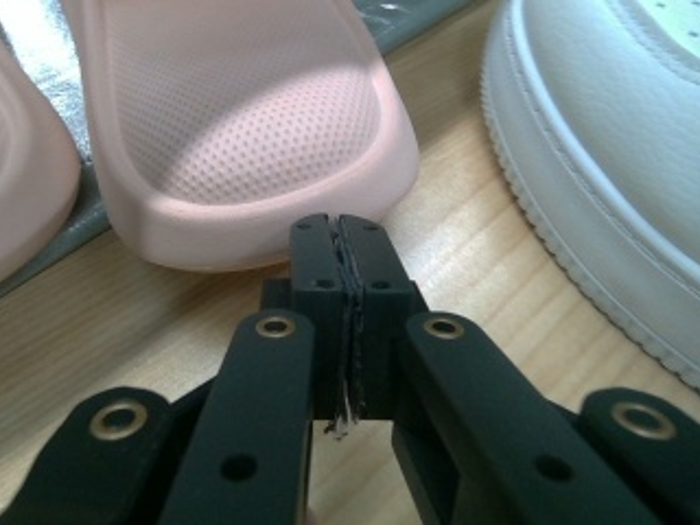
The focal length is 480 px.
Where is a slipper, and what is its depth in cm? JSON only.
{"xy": [252, 136], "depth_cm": 11.4}
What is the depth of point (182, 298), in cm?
13.9
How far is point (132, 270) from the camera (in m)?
0.145
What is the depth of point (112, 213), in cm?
12.0
